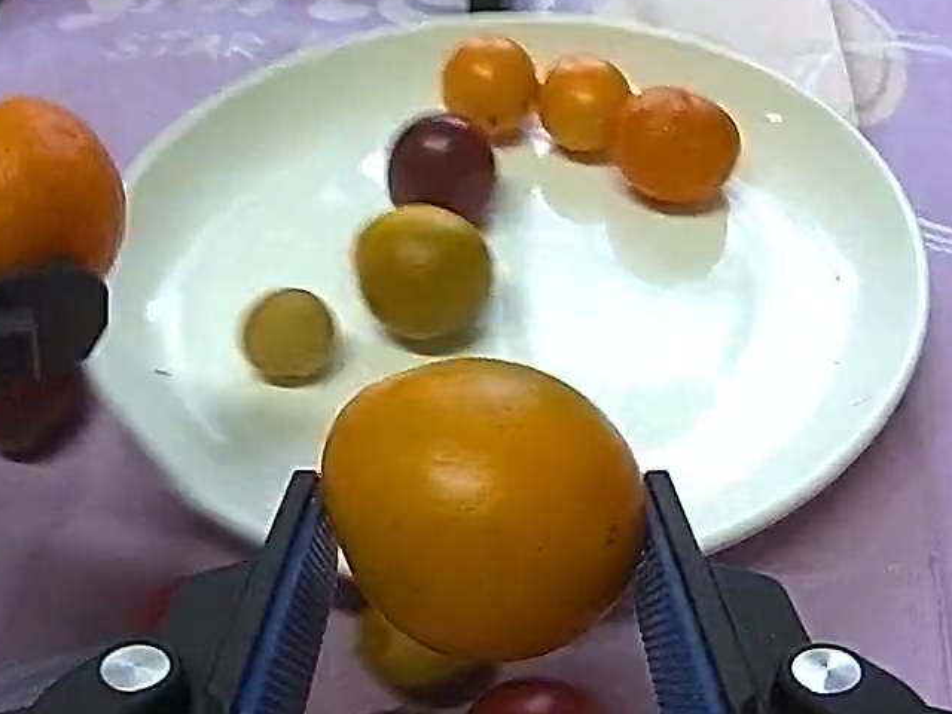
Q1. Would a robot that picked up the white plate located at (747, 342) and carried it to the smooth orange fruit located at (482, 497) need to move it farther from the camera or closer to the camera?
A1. closer

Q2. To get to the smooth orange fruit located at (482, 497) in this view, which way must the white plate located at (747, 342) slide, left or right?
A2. left

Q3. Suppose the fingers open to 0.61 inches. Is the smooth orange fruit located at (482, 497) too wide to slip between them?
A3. Yep

